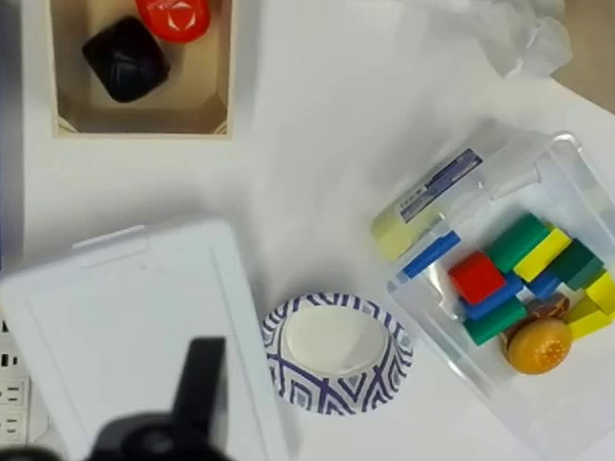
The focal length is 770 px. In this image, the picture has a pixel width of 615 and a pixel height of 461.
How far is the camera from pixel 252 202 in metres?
0.70

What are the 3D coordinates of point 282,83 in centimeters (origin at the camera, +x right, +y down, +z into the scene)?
(-2.2, -12.3, 65.7)

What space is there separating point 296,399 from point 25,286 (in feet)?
0.99

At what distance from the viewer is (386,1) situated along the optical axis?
0.65 m

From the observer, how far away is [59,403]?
0.68m

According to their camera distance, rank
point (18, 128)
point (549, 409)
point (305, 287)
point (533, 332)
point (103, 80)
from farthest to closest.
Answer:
point (549, 409) → point (533, 332) → point (305, 287) → point (18, 128) → point (103, 80)

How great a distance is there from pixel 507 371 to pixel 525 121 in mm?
290

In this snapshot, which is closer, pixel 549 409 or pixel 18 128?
pixel 18 128

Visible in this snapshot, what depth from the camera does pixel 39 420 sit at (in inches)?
29.66

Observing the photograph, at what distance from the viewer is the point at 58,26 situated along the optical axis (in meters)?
0.56

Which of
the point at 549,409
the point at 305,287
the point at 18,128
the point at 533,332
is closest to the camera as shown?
the point at 18,128

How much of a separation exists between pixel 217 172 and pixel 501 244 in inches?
11.56

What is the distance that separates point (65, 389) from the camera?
0.68 m

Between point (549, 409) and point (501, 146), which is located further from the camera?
point (549, 409)

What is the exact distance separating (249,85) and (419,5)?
0.15 metres

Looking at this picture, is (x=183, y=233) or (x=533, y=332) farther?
(x=533, y=332)

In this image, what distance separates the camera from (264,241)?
722mm

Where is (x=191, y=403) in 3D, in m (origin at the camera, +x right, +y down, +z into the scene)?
(-0.019, 0.029, 0.128)

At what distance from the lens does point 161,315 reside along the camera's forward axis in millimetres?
681

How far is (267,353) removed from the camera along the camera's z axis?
30.12 inches

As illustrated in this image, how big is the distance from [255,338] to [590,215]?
0.36 m

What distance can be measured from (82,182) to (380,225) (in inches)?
10.69

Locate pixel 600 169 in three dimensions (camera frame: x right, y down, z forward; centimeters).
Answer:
(29.0, -5.9, 77.7)
